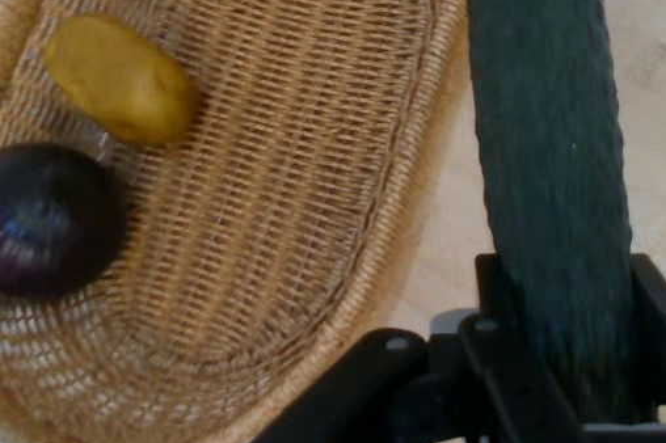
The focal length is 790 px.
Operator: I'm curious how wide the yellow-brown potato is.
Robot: 49 mm
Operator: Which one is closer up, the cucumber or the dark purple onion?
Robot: the cucumber
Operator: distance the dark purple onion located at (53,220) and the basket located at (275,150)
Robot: 112 mm
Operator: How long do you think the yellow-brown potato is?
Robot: 88 mm
